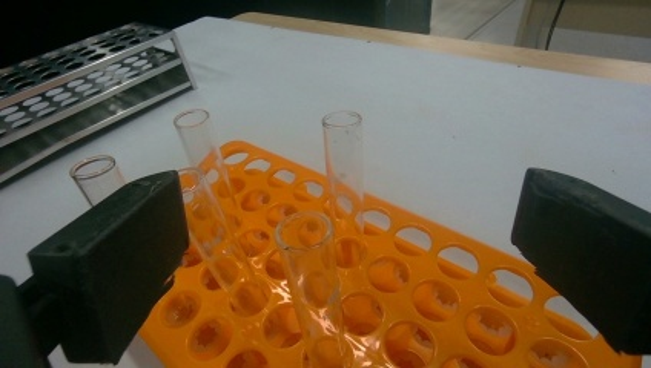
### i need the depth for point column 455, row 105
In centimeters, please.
Estimated at 33.2 cm.

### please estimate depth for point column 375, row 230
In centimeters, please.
I'd say 17.0 cm.

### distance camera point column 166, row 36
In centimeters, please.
It's 38.4 cm away.

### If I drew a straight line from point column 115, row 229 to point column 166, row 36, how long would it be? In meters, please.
0.398 m

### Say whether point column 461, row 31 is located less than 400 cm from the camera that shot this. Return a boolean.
true

